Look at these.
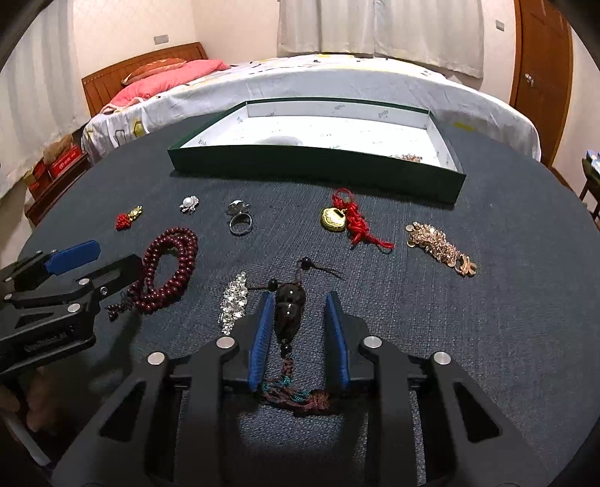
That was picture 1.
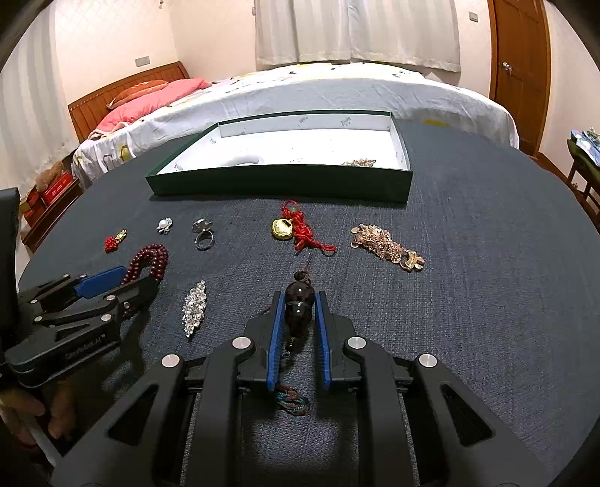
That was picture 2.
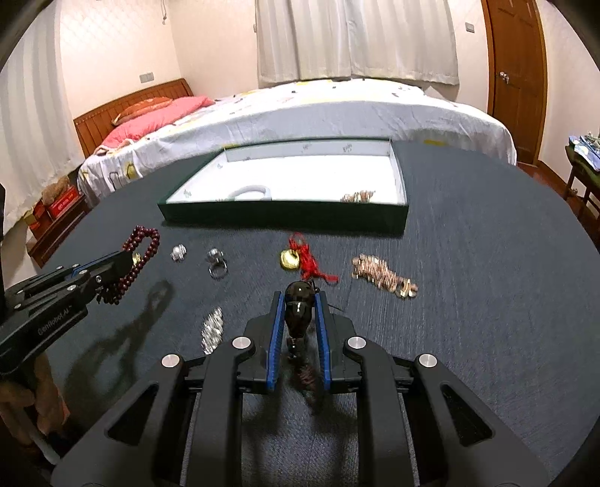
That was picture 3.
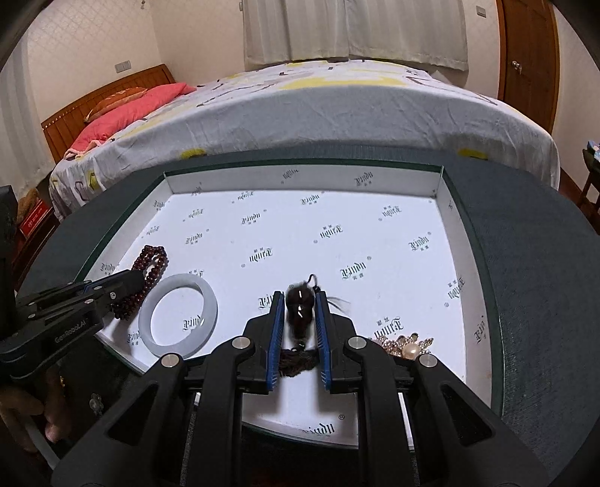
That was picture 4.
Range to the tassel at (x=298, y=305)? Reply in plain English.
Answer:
About 120mm.
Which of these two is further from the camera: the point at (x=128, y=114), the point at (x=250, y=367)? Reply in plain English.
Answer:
The point at (x=128, y=114) lies farther out.
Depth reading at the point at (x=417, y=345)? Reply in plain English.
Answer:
Estimated at 111mm.
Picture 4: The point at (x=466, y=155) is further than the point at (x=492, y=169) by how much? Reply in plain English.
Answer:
By about 54mm.
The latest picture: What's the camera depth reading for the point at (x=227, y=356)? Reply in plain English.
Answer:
Somewhere near 70mm.
